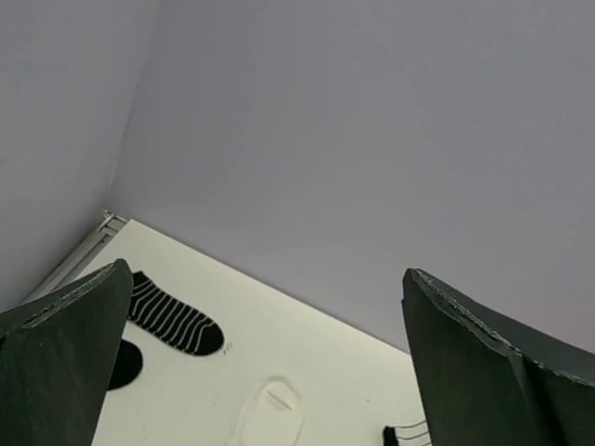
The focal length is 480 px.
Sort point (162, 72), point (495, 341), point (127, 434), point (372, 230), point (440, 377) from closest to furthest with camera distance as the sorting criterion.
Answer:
1. point (495, 341)
2. point (440, 377)
3. point (127, 434)
4. point (162, 72)
5. point (372, 230)

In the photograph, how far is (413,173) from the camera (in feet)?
2.32

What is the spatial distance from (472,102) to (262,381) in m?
0.49

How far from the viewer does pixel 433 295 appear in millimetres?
120

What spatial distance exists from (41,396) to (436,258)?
73.5 cm

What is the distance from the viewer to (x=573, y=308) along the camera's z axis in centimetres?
77.7

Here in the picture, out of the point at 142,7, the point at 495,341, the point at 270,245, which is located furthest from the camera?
the point at 270,245

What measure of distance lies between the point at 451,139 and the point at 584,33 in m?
0.20

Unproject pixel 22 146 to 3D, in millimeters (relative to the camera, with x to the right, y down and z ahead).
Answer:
(-282, -79, 474)

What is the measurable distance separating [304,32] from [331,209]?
0.890 ft

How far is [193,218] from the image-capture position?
825 mm

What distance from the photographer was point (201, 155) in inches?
29.85

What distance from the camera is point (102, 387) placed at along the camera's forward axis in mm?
126

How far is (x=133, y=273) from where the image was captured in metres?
0.75

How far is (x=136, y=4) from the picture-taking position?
57.7 cm

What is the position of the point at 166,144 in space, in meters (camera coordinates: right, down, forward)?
(-0.212, -0.126, 0.761)

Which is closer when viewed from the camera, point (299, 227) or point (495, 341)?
point (495, 341)

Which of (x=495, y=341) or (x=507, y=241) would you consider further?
(x=507, y=241)

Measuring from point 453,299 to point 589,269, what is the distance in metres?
0.75

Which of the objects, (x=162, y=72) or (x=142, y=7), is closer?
(x=142, y=7)

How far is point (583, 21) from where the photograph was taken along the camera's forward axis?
568mm

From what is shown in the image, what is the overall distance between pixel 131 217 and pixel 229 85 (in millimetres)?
320

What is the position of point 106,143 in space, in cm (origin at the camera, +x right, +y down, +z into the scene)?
(-28.7, -11.9, 70.0)
